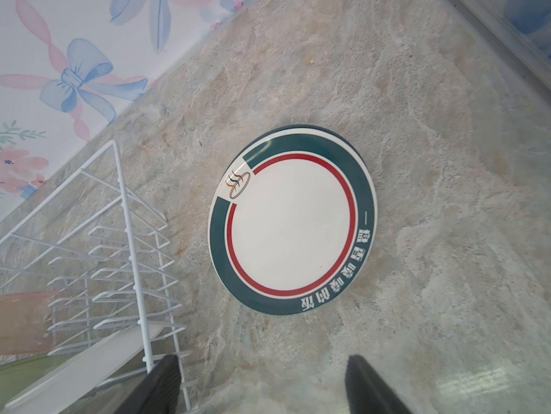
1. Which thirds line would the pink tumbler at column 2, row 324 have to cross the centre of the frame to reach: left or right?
right
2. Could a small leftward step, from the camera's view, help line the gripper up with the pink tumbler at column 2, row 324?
yes
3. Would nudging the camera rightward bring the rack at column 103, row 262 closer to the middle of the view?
no
